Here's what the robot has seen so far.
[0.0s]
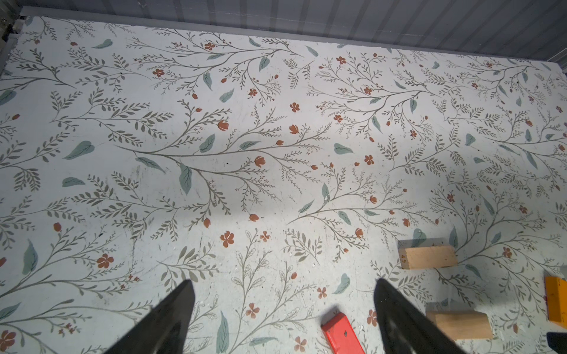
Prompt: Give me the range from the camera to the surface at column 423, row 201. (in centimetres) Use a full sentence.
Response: As far as I can tell, the surface at column 423, row 201 is 30.6 cm from the camera.

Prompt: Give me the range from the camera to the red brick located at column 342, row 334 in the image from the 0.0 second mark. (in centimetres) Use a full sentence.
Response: The photo places the red brick located at column 342, row 334 in the image from the 0.0 second mark at a depth of 21.8 cm.

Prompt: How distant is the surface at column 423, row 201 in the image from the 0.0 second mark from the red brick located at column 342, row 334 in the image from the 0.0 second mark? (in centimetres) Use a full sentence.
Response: The red brick located at column 342, row 334 in the image from the 0.0 second mark and the surface at column 423, row 201 in the image from the 0.0 second mark are 21.5 cm apart.

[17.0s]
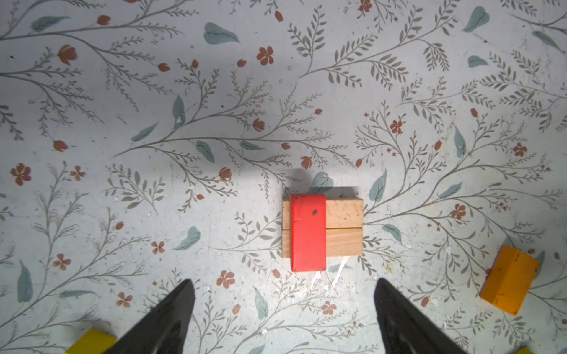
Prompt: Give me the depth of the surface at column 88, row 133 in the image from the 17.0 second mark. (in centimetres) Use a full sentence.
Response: The distance between the lens and the surface at column 88, row 133 in the image from the 17.0 second mark is 17.7 cm.

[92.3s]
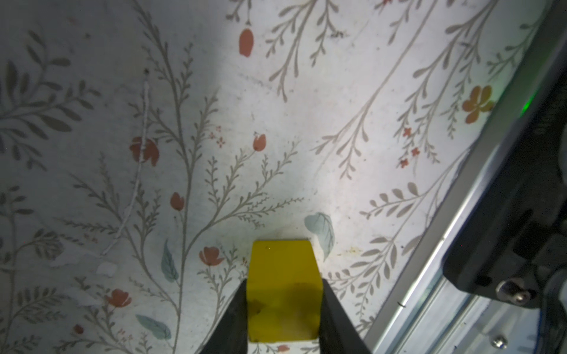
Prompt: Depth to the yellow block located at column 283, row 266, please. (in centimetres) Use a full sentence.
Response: The scene depth at the yellow block located at column 283, row 266 is 8.7 cm.

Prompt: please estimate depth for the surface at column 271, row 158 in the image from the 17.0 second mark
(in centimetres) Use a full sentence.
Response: From the lens, the surface at column 271, row 158 in the image from the 17.0 second mark is about 19.0 cm away.

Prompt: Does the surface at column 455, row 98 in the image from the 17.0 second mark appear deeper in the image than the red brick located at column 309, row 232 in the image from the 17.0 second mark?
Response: Yes.

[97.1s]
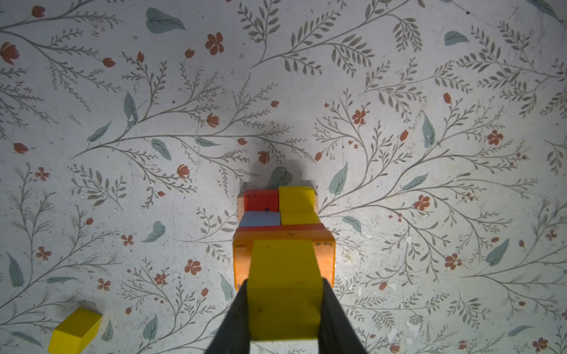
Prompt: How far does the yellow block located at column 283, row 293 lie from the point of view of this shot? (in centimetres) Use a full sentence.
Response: The estimated depth of the yellow block located at column 283, row 293 from the camera is 7.9 cm.

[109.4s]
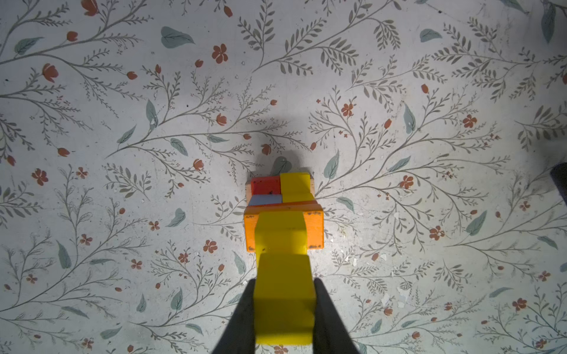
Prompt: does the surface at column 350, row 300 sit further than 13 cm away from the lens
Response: Yes.

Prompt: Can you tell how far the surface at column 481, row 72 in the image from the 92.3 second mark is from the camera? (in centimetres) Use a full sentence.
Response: The surface at column 481, row 72 in the image from the 92.3 second mark appears at a camera distance of 8.7 cm.

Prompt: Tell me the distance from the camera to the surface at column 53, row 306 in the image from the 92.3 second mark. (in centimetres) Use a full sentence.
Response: As far as I can tell, the surface at column 53, row 306 in the image from the 92.3 second mark is 10.7 cm from the camera.

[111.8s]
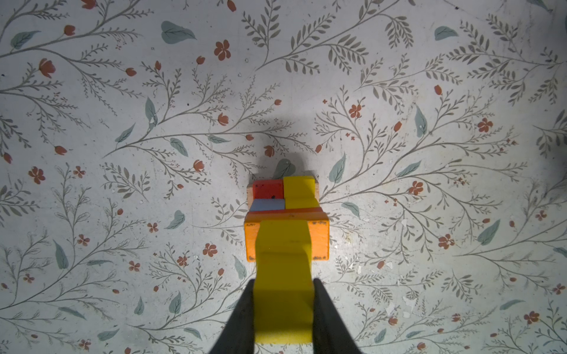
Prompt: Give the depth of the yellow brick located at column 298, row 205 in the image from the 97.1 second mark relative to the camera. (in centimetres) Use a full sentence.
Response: The camera sees the yellow brick located at column 298, row 205 in the image from the 97.1 second mark at a depth of 16.7 cm.

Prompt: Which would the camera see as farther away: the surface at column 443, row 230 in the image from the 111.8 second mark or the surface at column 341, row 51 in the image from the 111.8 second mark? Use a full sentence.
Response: Between the surface at column 443, row 230 in the image from the 111.8 second mark and the surface at column 341, row 51 in the image from the 111.8 second mark, the more distant from the lens is the surface at column 443, row 230 in the image from the 111.8 second mark.

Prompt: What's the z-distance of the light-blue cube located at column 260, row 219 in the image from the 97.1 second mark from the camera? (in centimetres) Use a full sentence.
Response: As far as I can tell, the light-blue cube located at column 260, row 219 in the image from the 97.1 second mark is 14.8 cm from the camera.

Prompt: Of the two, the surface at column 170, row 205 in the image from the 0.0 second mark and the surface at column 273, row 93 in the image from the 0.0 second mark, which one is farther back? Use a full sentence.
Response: Between the surface at column 273, row 93 in the image from the 0.0 second mark and the surface at column 170, row 205 in the image from the 0.0 second mark, the one that lies farther from the camera is the surface at column 273, row 93 in the image from the 0.0 second mark.

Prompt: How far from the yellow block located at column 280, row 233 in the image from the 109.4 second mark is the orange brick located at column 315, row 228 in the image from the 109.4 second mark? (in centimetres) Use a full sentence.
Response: A straight line from the orange brick located at column 315, row 228 in the image from the 109.4 second mark to the yellow block located at column 280, row 233 in the image from the 109.4 second mark would be 3.9 cm long.

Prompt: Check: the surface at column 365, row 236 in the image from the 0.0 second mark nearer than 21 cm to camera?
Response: No.

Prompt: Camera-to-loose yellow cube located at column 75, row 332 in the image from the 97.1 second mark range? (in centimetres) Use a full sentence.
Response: The camera sees the loose yellow cube located at column 75, row 332 in the image from the 97.1 second mark at a depth of 18.9 cm.

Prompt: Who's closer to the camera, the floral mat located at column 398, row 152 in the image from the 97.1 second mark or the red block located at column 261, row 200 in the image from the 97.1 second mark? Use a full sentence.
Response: Of the floral mat located at column 398, row 152 in the image from the 97.1 second mark and the red block located at column 261, row 200 in the image from the 97.1 second mark, the camera is closer to the red block.

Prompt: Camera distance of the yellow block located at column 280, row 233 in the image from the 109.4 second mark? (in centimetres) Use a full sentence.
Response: The distance between the lens and the yellow block located at column 280, row 233 in the image from the 109.4 second mark is 11.5 cm.

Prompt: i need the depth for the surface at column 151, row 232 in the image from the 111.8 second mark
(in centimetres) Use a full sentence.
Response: Measured from the camera, the surface at column 151, row 232 in the image from the 111.8 second mark is 22.9 cm away.

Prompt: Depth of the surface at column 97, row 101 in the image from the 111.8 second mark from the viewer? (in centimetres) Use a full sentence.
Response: The distance from the camera to the surface at column 97, row 101 in the image from the 111.8 second mark comes out to 20.0 cm.

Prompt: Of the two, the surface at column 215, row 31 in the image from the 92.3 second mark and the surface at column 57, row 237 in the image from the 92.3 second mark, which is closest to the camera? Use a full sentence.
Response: In the depth comparison of the surface at column 215, row 31 in the image from the 92.3 second mark and the surface at column 57, row 237 in the image from the 92.3 second mark, the closer one is the surface at column 215, row 31 in the image from the 92.3 second mark.

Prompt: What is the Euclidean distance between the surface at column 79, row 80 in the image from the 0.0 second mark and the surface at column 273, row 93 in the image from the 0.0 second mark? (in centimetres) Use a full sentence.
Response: A straight line from the surface at column 79, row 80 in the image from the 0.0 second mark to the surface at column 273, row 93 in the image from the 0.0 second mark would be 27.3 cm long.

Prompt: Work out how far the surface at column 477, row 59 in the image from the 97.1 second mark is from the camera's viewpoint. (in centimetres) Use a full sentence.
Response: The photo places the surface at column 477, row 59 in the image from the 97.1 second mark at a depth of 18.4 cm.

